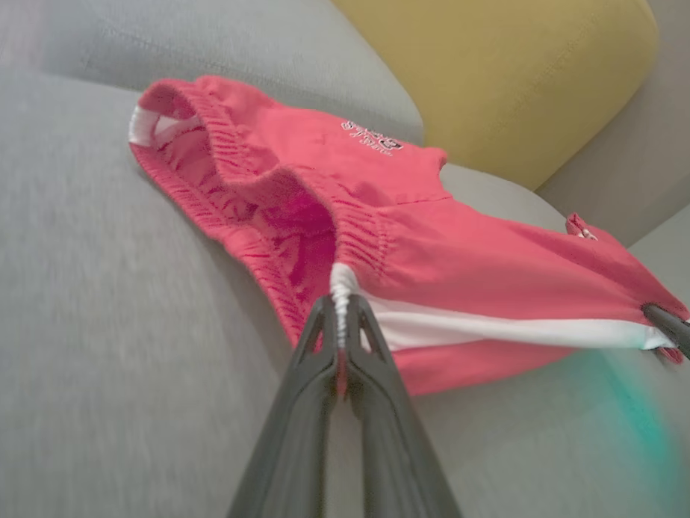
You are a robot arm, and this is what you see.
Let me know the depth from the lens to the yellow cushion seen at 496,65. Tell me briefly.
About 64.6 centimetres.
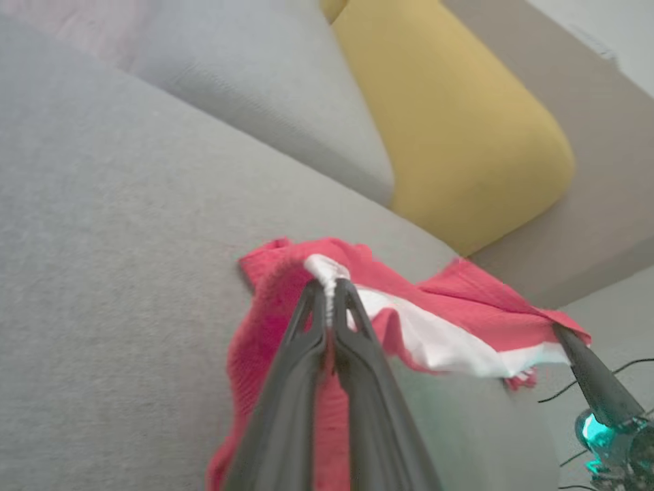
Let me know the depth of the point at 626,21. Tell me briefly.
About 101.5 centimetres.
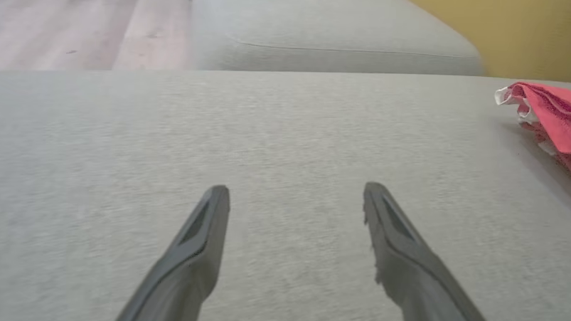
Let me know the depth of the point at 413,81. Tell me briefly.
About 40.8 centimetres.
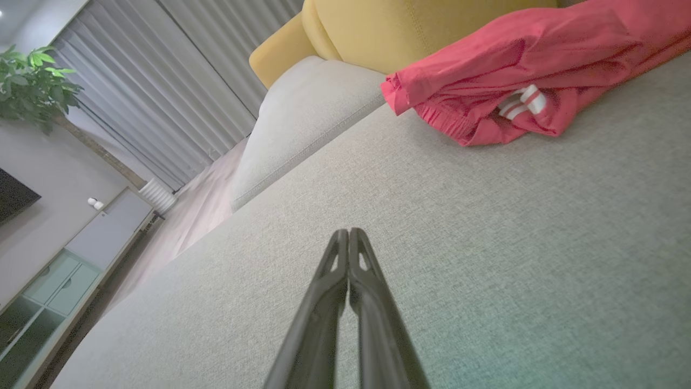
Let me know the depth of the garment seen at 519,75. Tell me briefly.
About 17.7 centimetres.
